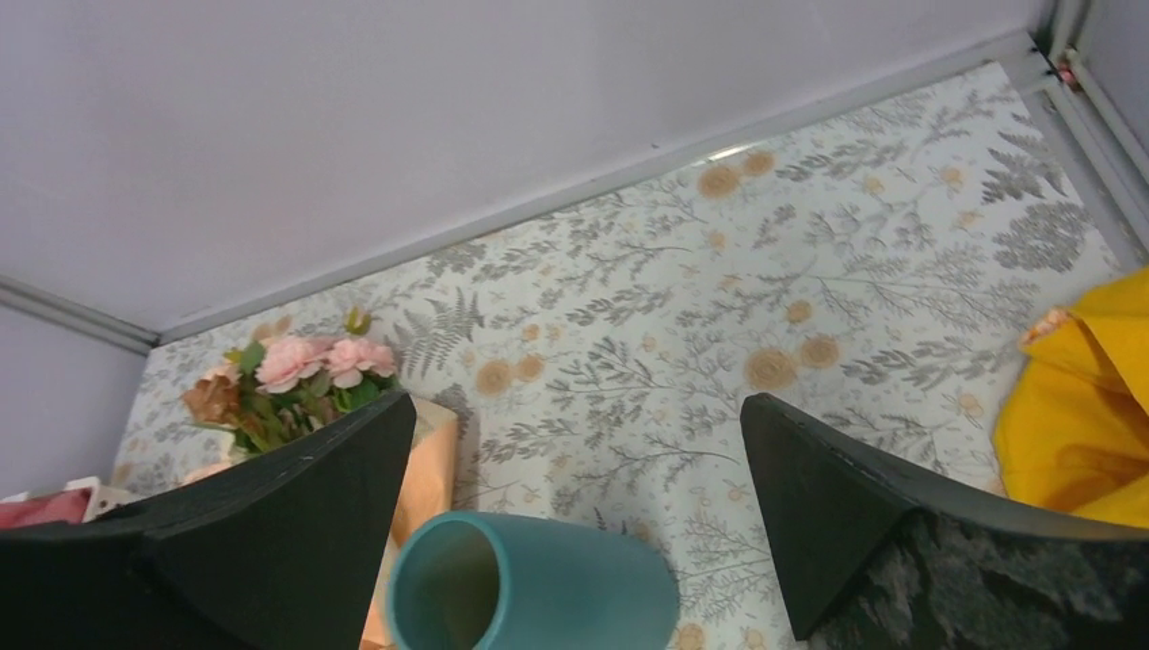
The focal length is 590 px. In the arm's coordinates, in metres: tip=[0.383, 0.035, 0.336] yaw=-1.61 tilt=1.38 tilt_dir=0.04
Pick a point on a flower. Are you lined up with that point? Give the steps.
Flower: at (771, 369)
Where the gripper would land if it went straight down: (773, 554)
Error right in the picture ≈ 0.020 m
Error up in the picture ≈ 0.140 m
Picture right, in the arm's axes = (cos(yaw), sin(yaw)) = (cos(-1.61), sin(-1.61)) = (-0.039, -0.999)
Picture up, in the arm's axes = (-sin(yaw), cos(yaw)) = (0.999, -0.039)
Move = error right × picture right + error up × picture up = 0.020 × (-0.039, -0.999) + 0.140 × (0.999, -0.039) = (0.139, -0.025) m
Target = tip + move = (0.383, 0.035) + (0.139, -0.025) = (0.522, 0.010) m
Distance to move = √(0.139² + (-0.025)²) = 0.141 m
Lined up (within 0.02 m)? 0.141 ≥ 0.02, so no
